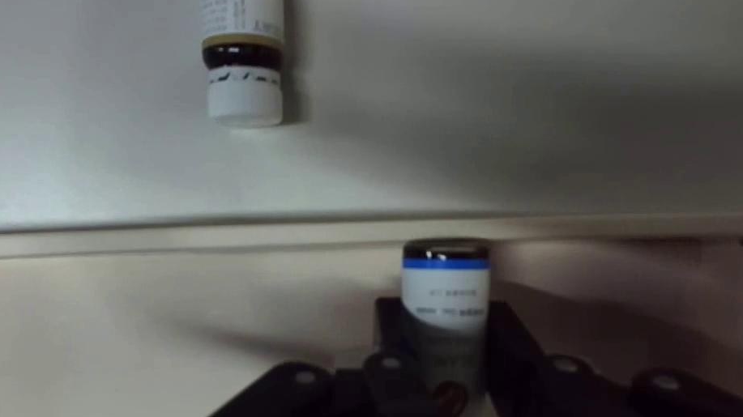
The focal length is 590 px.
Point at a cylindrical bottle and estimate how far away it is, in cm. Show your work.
Pixel: (254, 38)
Opposite edges: (202, 53), (282, 53)
Size in the image = 282 − 202 = 80 px
Actual size ≈ 2.2 cm
Depth = focal length × actual size ÷ size in the image = 590 × 2.2 ÷ 80 = 16.2 cm
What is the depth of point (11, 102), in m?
0.180
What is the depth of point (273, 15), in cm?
16.6
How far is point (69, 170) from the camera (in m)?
0.182
